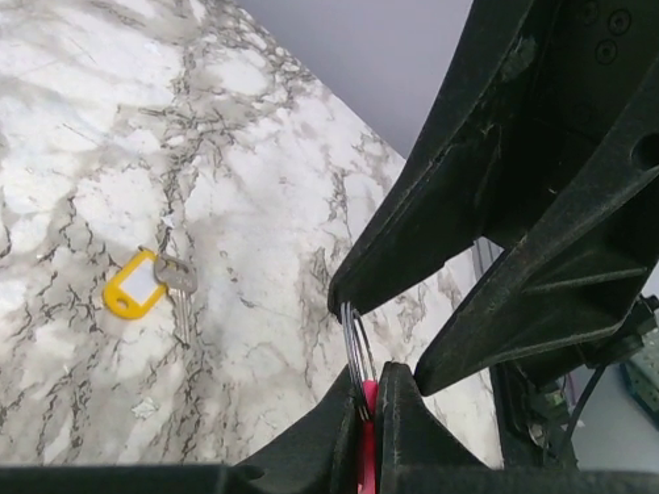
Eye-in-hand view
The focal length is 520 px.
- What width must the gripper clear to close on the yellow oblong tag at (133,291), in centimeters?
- 2.3 cm.
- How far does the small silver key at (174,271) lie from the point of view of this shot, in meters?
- 0.278 m.
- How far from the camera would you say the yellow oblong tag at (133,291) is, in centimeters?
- 25.3 cm.
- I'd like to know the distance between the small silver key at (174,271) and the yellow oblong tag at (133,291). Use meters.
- 0.029 m.
